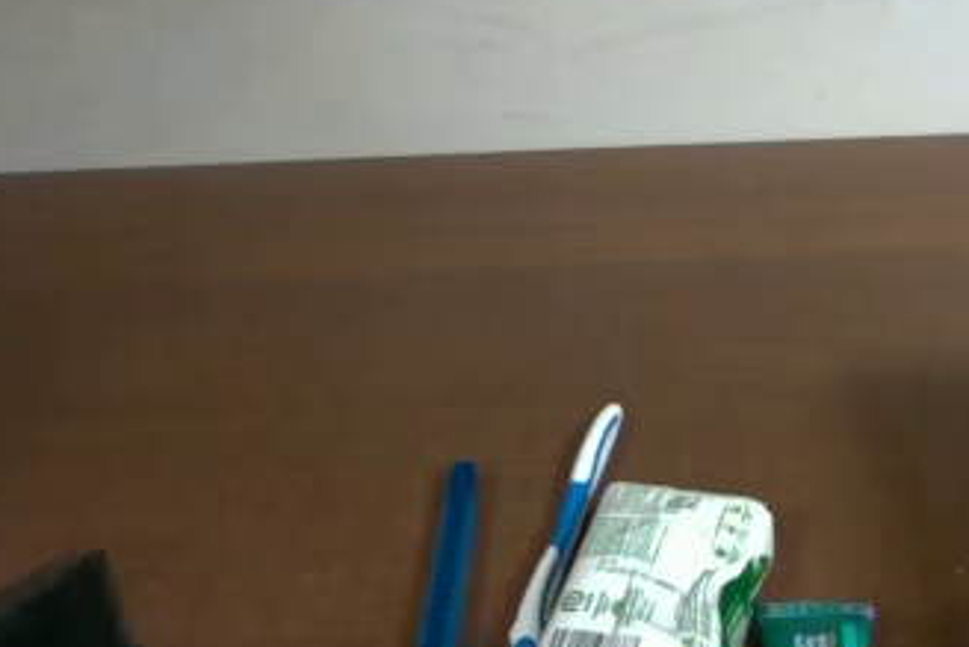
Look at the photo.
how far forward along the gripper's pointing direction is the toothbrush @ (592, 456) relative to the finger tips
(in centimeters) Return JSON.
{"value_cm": 21.6}

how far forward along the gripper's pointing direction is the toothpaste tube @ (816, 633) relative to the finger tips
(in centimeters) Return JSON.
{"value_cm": 13.4}

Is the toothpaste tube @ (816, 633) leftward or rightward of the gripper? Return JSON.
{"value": "right"}

